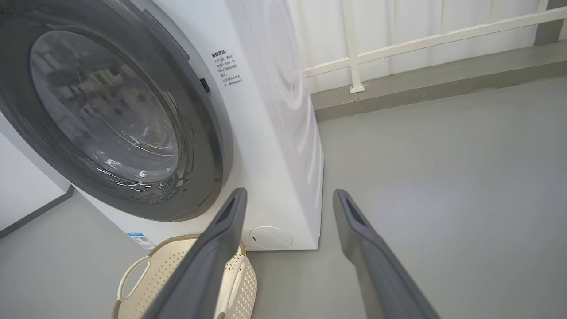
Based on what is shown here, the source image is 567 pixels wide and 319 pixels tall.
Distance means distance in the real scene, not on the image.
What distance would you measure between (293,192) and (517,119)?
28.91 inches

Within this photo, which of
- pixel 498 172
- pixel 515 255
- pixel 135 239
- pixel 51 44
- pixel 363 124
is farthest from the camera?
pixel 363 124

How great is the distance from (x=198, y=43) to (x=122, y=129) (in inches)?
10.71

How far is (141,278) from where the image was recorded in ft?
1.622

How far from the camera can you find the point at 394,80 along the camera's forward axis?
92.6 cm

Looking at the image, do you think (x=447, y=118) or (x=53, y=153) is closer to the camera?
(x=53, y=153)

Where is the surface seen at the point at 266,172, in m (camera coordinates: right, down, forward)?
(-0.029, 0.025, 0.378)

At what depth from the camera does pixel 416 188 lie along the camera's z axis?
1.802 feet

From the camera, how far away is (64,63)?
1.079 ft

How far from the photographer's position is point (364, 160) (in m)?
0.690

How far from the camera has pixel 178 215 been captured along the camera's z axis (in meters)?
0.433

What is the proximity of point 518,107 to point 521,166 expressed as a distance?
0.294 metres

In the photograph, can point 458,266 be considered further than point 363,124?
No

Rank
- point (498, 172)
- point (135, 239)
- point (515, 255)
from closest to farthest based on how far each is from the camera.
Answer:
1. point (515, 255)
2. point (498, 172)
3. point (135, 239)

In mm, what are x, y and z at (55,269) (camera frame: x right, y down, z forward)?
(-879, 431, 796)

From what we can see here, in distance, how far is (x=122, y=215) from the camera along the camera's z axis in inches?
22.79

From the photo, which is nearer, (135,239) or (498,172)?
(498,172)

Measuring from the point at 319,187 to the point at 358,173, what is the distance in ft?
0.463

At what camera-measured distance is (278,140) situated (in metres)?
0.341

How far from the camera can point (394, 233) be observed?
47.8 centimetres

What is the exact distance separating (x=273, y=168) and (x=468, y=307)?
389 mm

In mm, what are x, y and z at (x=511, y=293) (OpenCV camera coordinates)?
(368, 219, 329)

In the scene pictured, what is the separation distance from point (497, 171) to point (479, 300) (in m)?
0.331
